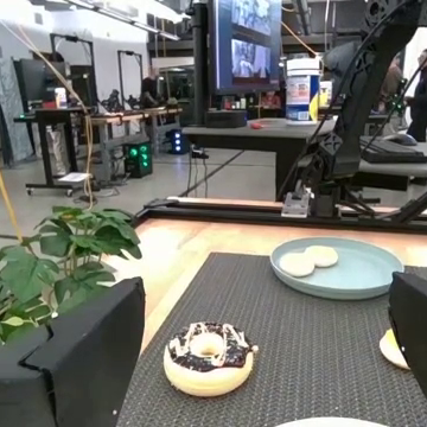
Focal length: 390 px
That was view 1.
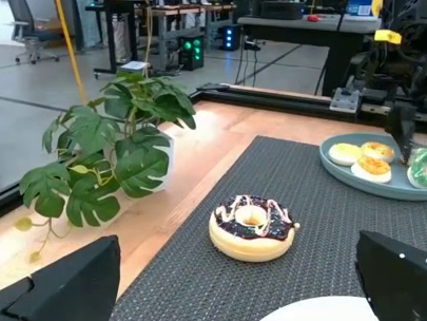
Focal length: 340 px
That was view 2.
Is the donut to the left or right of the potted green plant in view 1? Right.
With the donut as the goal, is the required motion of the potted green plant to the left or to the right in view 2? Right.
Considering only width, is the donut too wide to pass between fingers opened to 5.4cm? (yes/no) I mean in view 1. Yes.
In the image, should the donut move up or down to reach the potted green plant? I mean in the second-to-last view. Up.
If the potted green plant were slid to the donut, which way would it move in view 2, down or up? Down.
